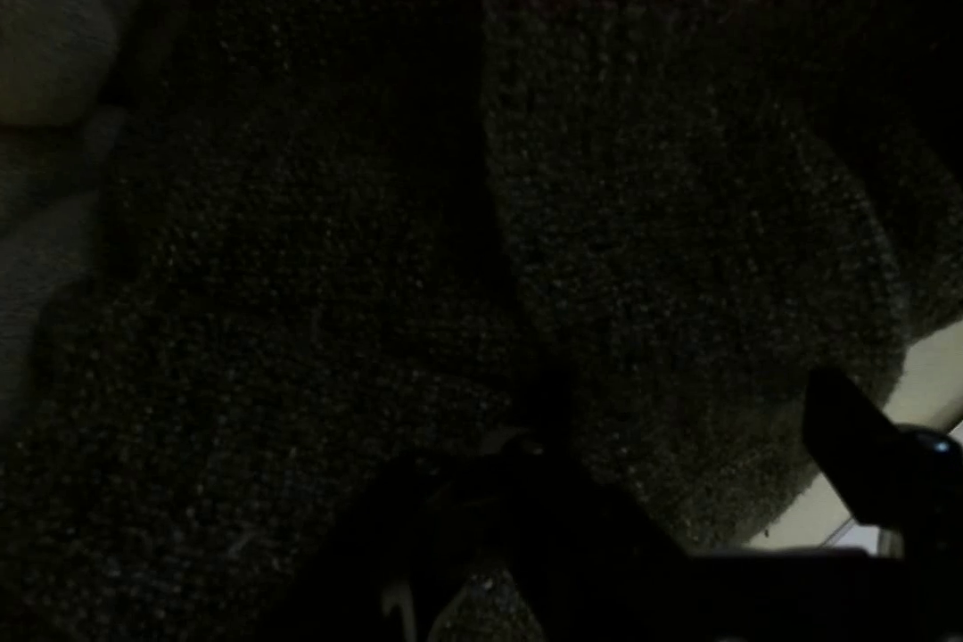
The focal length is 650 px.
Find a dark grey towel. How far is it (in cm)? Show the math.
Position in the image: (452, 197)
Edges: (44, 320), (954, 320)
Apparent size = 954 - 44 = 910 px
Actual size ≈ 23.4 cm
Distance = focal length · actual size / apparent size = 650 · 23.4 / 910 = 16.7 cm
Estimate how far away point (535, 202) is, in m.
0.15
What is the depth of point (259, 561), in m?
0.14
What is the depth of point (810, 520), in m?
1.72
